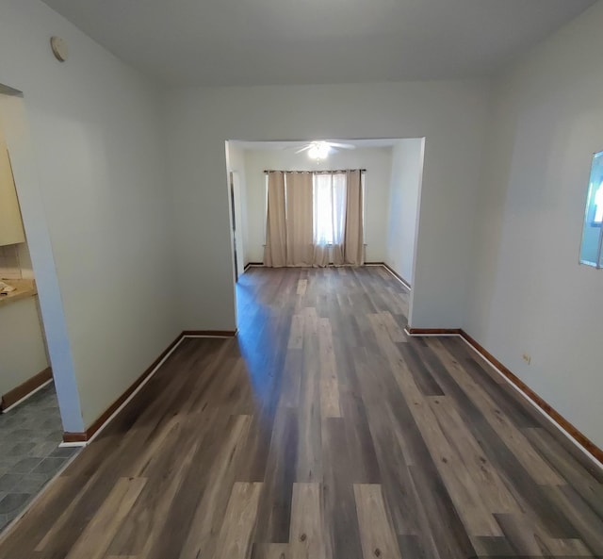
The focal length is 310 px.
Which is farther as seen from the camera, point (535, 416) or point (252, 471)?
point (535, 416)

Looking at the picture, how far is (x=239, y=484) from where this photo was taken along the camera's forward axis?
1.65m

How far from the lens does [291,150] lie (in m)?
6.52

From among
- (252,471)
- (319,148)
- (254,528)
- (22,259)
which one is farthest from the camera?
(319,148)

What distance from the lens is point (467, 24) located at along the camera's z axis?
6.29ft

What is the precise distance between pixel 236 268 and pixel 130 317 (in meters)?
3.55

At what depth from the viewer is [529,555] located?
4.27 feet

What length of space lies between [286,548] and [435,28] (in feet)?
9.69

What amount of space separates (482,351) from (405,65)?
261 centimetres

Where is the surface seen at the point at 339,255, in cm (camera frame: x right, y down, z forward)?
(87, -53, 704)

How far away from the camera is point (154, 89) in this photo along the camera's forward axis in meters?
2.82

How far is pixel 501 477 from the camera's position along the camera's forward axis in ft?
5.51

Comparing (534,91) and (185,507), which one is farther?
(534,91)

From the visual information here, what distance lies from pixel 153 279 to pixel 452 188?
118 inches

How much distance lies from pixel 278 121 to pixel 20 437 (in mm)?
3136

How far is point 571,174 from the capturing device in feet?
6.45

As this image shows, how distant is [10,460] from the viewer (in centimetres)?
181

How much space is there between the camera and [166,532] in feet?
4.64

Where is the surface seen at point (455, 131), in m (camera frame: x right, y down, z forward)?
(1.47, -1.41, 2.96)

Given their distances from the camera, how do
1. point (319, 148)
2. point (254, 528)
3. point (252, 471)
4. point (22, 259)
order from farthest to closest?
point (319, 148)
point (22, 259)
point (252, 471)
point (254, 528)

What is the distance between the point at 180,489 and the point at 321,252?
5.74 meters

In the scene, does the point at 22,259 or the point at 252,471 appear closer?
the point at 252,471

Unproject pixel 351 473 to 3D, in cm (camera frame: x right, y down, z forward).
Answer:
(28, 107, 171)
